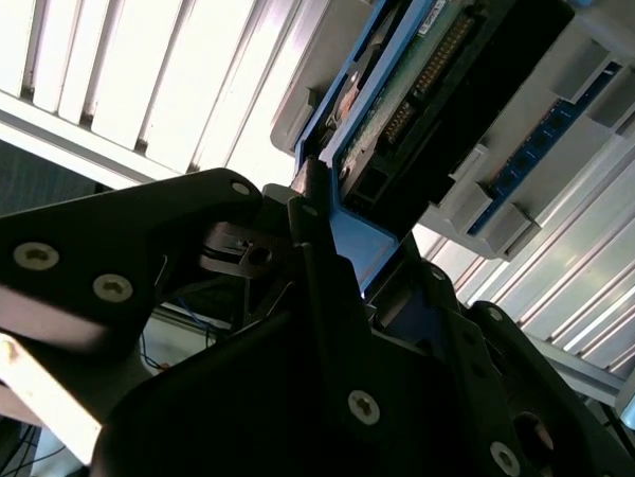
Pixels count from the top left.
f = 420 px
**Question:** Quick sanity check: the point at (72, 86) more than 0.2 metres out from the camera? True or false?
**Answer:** true

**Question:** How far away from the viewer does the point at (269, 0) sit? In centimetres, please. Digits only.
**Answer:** 25.2

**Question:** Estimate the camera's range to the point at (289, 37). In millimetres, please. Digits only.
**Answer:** 263

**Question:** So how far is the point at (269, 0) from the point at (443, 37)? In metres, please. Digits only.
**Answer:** 0.181

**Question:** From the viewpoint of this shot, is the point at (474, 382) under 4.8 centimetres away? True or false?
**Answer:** false

